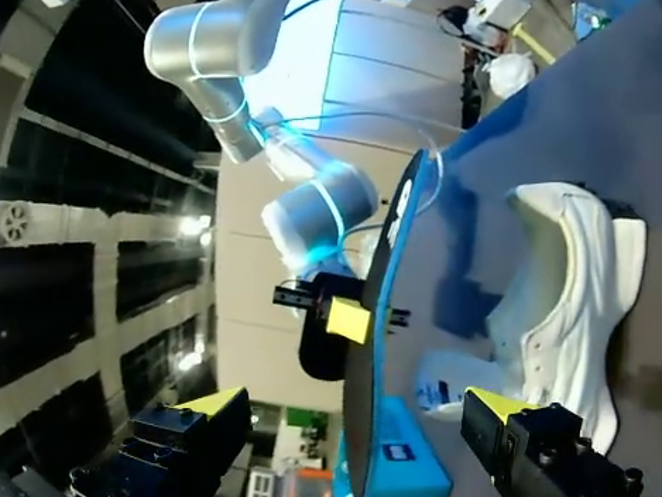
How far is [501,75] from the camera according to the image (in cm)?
133.9

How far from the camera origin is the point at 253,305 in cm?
239.9

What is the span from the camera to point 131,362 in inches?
178.13

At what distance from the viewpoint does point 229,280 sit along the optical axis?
2355 millimetres

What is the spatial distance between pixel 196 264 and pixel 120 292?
2414 millimetres

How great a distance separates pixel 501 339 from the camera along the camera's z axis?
0.201 m

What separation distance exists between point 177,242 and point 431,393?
22.114 ft

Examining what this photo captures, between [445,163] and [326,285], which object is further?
[445,163]

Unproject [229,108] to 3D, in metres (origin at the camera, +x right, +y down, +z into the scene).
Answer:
(-0.199, -0.274, 0.510)

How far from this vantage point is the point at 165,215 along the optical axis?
5479 millimetres

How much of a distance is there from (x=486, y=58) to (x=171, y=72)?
235.4cm

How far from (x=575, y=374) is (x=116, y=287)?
18.399 feet

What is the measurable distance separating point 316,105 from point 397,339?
154.5 cm

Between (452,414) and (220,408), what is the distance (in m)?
0.146

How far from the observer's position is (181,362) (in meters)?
6.360

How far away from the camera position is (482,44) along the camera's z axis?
1.656 metres

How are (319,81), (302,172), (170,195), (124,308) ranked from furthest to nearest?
(170,195), (124,308), (319,81), (302,172)

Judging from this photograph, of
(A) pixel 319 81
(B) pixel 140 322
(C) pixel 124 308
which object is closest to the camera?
(A) pixel 319 81

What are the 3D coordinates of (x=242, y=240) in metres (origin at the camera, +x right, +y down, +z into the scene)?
(-0.697, -0.069, 2.272)

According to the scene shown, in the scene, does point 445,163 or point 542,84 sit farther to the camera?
point 445,163

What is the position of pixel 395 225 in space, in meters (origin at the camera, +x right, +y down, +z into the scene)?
(0.042, -0.016, 0.191)

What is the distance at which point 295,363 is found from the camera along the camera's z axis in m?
2.468
